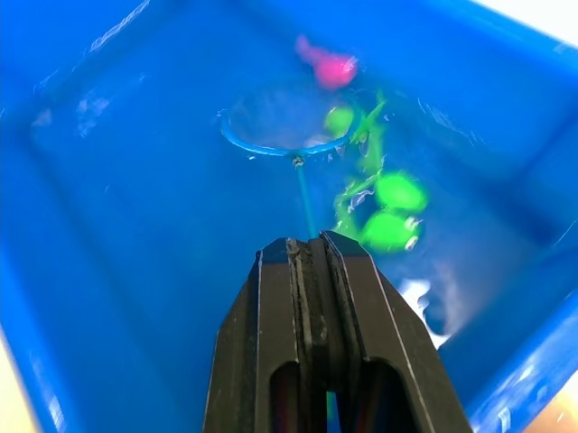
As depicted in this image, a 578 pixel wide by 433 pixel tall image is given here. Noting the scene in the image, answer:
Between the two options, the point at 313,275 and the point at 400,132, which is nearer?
the point at 313,275

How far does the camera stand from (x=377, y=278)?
2.65 inches

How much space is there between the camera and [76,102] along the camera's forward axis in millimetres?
209

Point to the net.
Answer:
(275, 127)

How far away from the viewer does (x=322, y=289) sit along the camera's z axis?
0.070 metres

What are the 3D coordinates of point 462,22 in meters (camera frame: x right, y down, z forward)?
(0.062, -0.069, 0.126)

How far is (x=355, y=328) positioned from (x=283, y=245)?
0.97 inches

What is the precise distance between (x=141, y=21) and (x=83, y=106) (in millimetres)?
65

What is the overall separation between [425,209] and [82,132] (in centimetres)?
18.9

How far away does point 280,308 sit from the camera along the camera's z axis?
0.061m

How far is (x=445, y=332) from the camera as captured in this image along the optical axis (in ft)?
0.426

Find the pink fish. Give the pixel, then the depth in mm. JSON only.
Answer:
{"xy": [332, 69], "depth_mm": 183}

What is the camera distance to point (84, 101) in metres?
0.210

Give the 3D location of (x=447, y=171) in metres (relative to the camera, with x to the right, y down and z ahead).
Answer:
(0.072, -0.019, 0.160)

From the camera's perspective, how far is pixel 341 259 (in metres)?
0.072

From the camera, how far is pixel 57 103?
21.1 centimetres

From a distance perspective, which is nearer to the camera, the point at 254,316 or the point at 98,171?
the point at 254,316

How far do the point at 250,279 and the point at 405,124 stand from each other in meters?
0.132

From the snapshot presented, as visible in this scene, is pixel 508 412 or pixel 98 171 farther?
pixel 98 171
